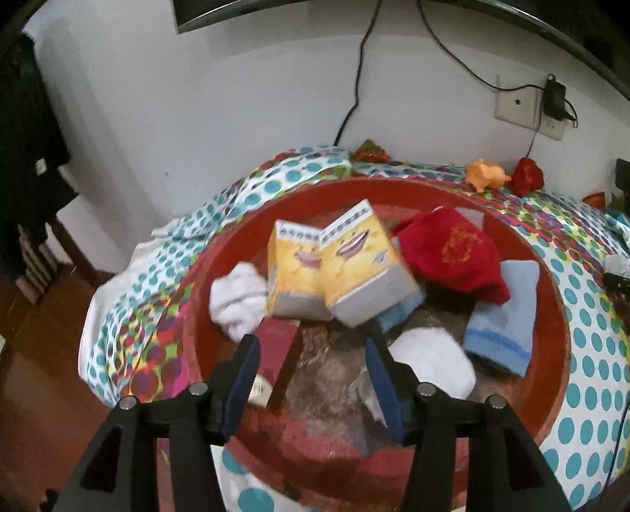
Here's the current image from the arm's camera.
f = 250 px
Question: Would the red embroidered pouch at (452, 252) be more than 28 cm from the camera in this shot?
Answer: no

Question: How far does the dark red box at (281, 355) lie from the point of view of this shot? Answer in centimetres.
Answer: The dark red box at (281, 355) sits about 14.9 cm away.

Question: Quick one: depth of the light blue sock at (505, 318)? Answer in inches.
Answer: About 5.5 in from the camera.

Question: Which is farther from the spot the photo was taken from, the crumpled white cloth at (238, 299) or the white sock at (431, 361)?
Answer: I think the crumpled white cloth.

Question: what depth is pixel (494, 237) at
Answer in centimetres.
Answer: The camera is 22.8 cm from pixel (494, 237).

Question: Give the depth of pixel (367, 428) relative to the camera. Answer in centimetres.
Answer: 13.1 cm from the camera.

